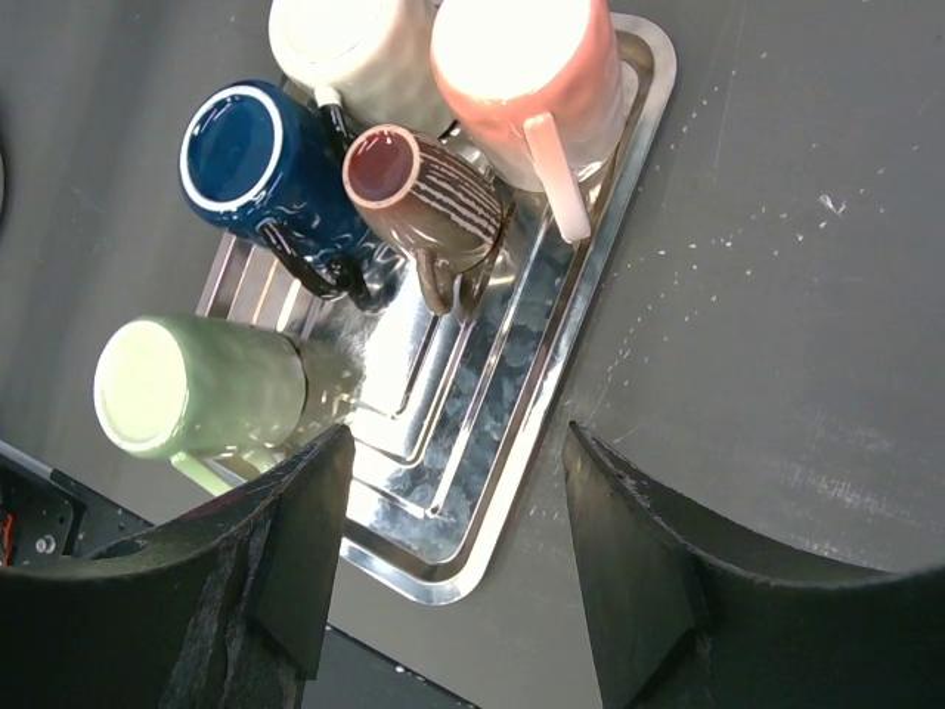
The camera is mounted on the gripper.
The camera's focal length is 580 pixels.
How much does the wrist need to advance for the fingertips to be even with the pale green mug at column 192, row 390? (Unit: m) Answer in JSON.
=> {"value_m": 0.101}
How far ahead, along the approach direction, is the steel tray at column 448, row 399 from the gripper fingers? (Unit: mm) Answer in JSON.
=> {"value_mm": 123}
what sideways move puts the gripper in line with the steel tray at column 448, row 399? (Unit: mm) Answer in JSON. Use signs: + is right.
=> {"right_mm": -10}
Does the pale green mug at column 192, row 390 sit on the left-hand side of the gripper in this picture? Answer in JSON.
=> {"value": true}
